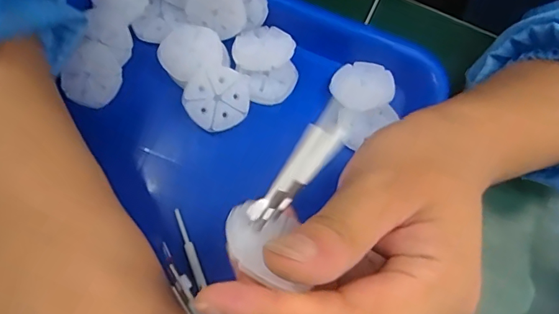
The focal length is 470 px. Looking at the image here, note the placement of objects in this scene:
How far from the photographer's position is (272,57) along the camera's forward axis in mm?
286

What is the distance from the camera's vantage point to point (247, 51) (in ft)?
0.95

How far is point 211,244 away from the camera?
26.9 cm

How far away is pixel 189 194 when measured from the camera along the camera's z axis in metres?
0.28

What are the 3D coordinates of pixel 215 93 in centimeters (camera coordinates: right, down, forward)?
(-3.8, -3.8, 28.0)

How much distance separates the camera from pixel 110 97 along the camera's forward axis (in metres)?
0.28

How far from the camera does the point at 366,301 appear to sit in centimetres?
15.2

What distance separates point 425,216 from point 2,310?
16.2cm

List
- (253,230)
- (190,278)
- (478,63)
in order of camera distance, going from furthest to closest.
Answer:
(478,63)
(190,278)
(253,230)

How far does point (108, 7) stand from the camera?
287 mm

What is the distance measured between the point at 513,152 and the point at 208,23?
191mm

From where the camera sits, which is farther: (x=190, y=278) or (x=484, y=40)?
(x=484, y=40)

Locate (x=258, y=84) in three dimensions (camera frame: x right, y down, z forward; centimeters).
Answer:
(-1.3, -4.5, 29.3)

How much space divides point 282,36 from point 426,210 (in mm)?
161

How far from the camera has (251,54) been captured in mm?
288

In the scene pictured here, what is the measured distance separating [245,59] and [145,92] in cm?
6.5

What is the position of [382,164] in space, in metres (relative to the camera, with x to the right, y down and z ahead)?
(0.039, 0.003, 0.179)

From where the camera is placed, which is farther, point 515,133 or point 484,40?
point 484,40

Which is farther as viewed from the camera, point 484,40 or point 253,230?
point 484,40

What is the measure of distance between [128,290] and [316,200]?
12.8 centimetres

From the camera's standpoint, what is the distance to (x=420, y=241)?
0.17m

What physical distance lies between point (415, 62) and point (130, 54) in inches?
6.97

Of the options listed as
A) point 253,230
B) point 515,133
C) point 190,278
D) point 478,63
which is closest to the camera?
point 253,230
